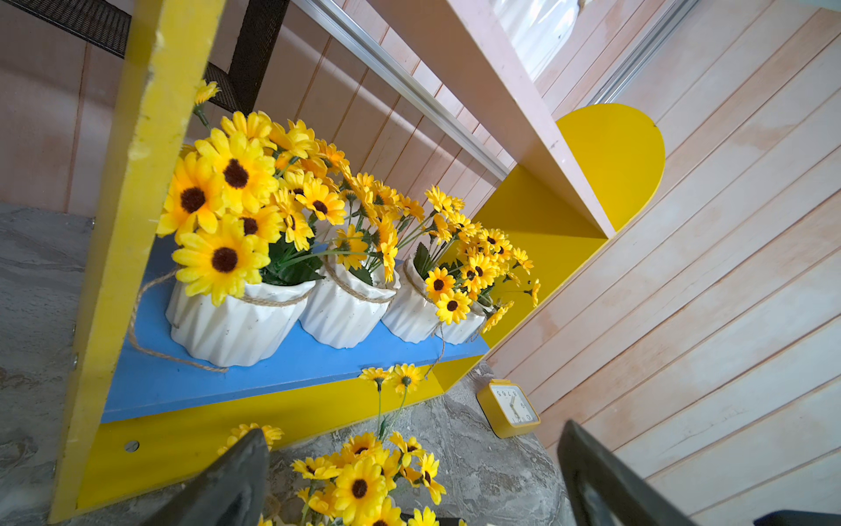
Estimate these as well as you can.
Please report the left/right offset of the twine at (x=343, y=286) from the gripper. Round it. 6 cm to the left
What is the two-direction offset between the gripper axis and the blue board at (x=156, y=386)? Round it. 16 cm to the left / 6 cm down
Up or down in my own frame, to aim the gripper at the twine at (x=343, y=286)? down
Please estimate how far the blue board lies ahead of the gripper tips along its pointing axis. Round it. 7 cm
